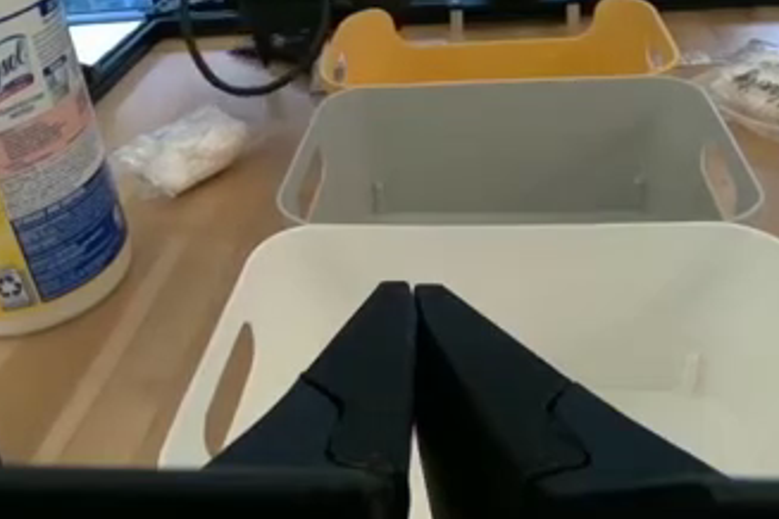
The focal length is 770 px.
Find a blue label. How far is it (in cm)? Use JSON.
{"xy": [72, 234], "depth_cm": 39.4}
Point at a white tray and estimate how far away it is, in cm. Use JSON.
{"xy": [670, 313], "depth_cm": 28.9}
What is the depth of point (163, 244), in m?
0.47
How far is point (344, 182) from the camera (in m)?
0.41
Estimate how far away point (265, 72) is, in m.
0.69
